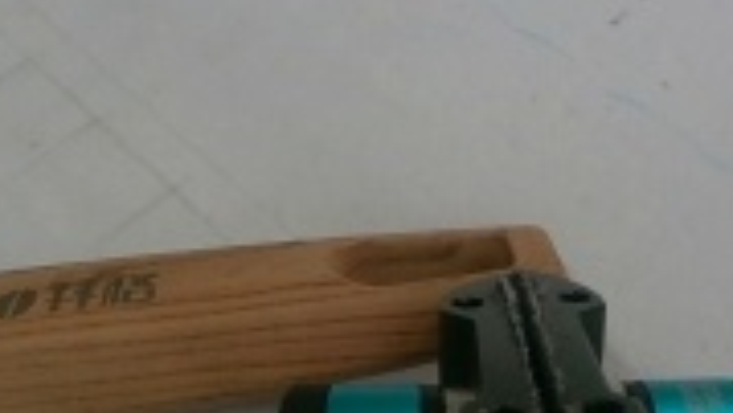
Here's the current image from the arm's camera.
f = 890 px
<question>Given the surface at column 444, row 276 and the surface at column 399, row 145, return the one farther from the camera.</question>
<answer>the surface at column 399, row 145</answer>
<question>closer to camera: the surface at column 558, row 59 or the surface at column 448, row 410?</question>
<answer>the surface at column 448, row 410</answer>
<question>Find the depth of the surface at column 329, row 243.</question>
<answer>9.9 centimeters</answer>
